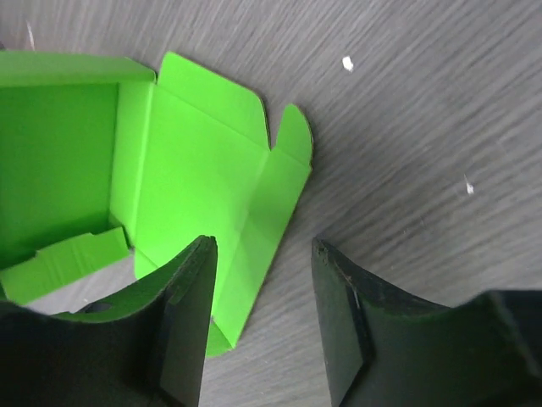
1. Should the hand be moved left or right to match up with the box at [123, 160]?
Left.
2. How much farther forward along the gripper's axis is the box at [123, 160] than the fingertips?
7.4 cm.
